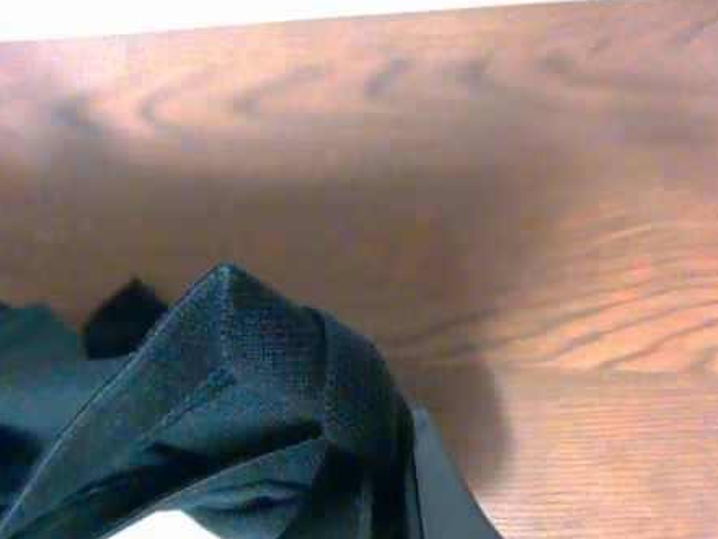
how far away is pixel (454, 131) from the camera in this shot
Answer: roughly 19.1 inches
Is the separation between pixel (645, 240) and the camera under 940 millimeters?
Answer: yes
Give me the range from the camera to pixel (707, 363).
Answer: roughly 15.8 inches
